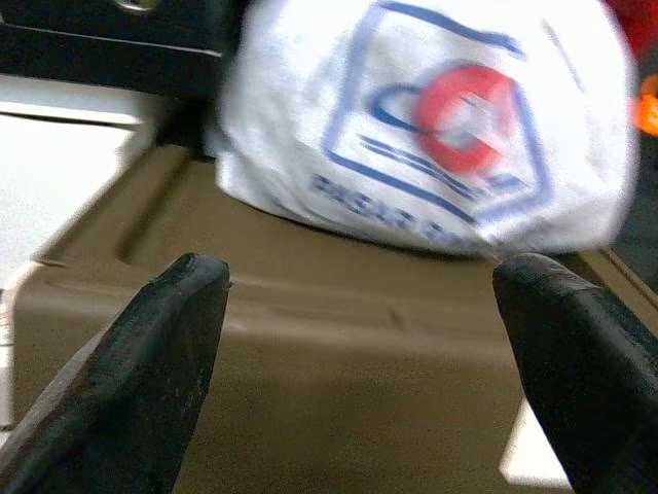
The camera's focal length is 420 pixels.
Let me know the depth of point (147,248). Use inches.
9.1 inches
Quick one: depth of point (80,260), in inches?
7.9 inches
How far do you reckon point (48,61) is from point (185,292), in inches?
9.9 inches
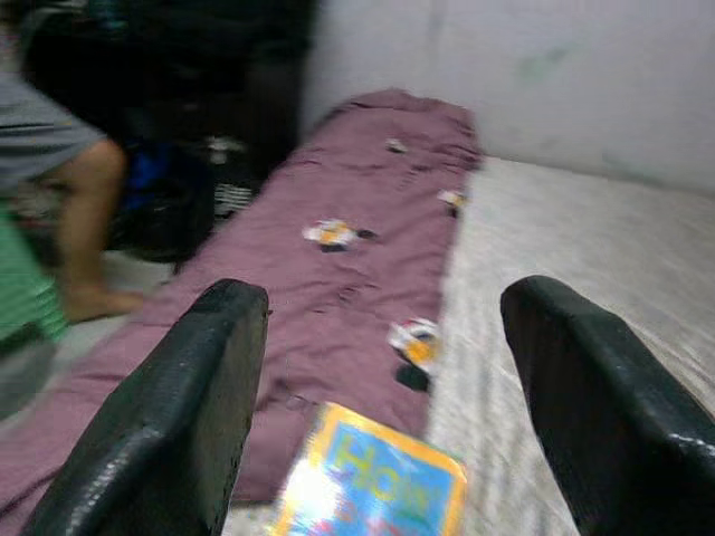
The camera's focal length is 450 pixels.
Let me know the depth of point (99,163). Use inches.
37.7 inches
Quick one: depth of point (458,436), in inches?
21.4 inches
How far do you reckon point (535,516) is from point (458,436), in inches?
4.4 inches
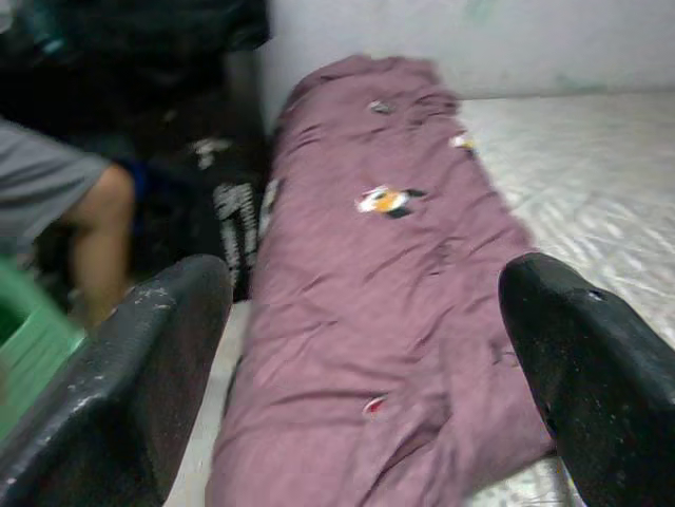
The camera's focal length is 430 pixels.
Let me know the depth of point (556,145). Use inches.
41.4 inches
Quick one: depth of point (416,218), in inches?
29.9 inches
How far do you reckon point (556,145) is from point (629,482), in inches?
45.0 inches
